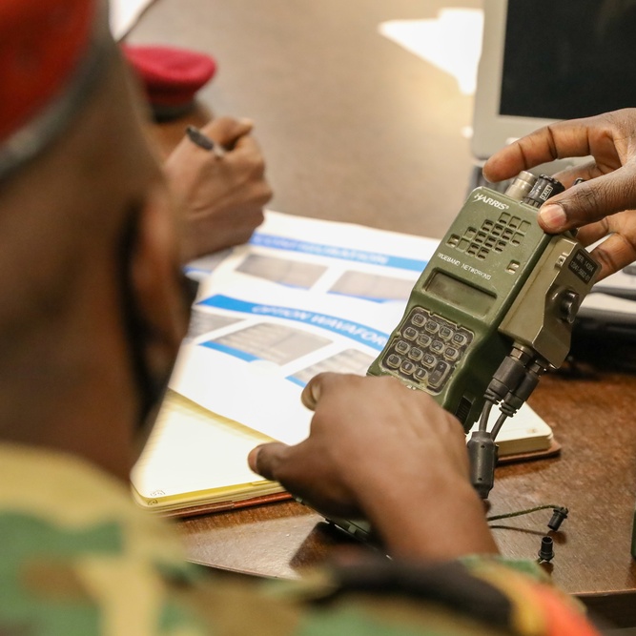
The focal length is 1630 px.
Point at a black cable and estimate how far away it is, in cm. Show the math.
Pixel: (553, 520)
Opposite edges: (486, 518), (568, 514)
Size in pixels = sqrt((568 - 486)^2 + (518 - 514)^2) = 82 px
Physical size ≈ 5.3 cm
Depth = focal length * physical size / size in pixels = 1630 * 5.3 / 82 = 105.4 cm
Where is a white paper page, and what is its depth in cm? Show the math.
Pixel: (305, 302)
Opposite edges: (185, 345), (405, 302)
Size in pixels = sqrt((405 - 185)^2 + (345 - 302)^2) = 224 px
Physical size ≈ 17.5 cm
Depth = focal length * physical size / size in pixels = 1630 * 17.5 / 224 = 127.3 cm
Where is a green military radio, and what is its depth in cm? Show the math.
Pixel: (491, 312)
Opposite edges: (474, 483), (540, 177)
Size in pixels = sqrt((540 - 474)^2 + (483 - 177)^2) = 313 px
Physical size ≈ 20.5 cm
Depth = focal length * physical size / size in pixels = 1630 * 20.5 / 313 = 106.8 cm
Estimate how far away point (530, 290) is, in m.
1.062
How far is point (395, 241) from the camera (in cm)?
139.5
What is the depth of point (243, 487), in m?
1.062
